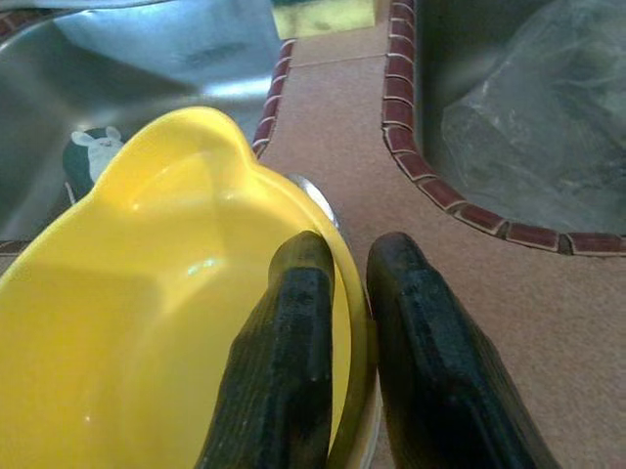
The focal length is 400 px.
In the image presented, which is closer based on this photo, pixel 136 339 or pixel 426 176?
pixel 136 339

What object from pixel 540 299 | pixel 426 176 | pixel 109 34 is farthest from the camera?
pixel 109 34

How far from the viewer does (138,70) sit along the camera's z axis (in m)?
0.504

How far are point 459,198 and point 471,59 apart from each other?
0.280 metres

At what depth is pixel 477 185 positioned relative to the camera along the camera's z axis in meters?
0.318

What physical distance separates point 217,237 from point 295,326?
0.313 ft

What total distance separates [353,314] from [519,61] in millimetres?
306

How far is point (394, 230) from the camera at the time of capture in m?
0.167

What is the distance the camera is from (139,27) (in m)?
0.449

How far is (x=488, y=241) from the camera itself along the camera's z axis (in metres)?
0.154

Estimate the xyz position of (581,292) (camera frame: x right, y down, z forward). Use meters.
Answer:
(0.093, 0.022, 0.135)

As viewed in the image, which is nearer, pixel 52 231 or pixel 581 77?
pixel 52 231

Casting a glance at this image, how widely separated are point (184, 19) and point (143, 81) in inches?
4.82

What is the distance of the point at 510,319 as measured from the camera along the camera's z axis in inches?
5.37

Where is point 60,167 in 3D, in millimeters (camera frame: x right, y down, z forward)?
(-335, -81, 517)

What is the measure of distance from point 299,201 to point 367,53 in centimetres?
18.1

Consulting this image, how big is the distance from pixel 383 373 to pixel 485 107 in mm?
280

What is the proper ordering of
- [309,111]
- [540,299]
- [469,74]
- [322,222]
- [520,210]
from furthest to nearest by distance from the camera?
[469,74] > [520,210] > [309,111] > [540,299] > [322,222]

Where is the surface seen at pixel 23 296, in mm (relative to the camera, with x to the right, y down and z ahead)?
(-95, 22, 128)

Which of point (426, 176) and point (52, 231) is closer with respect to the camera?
point (52, 231)

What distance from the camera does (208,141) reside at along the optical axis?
132 millimetres

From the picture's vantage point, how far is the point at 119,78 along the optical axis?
0.515 meters

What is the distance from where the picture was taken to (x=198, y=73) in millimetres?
496
